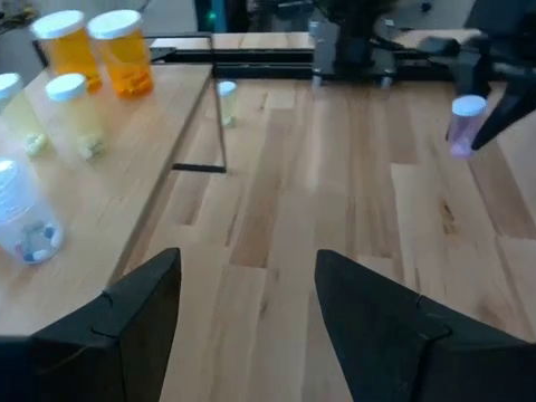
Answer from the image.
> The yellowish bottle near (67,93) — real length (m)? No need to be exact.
roughly 0.06 m
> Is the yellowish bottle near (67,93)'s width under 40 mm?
yes
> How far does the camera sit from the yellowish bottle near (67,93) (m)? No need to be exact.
roughly 0.24 m
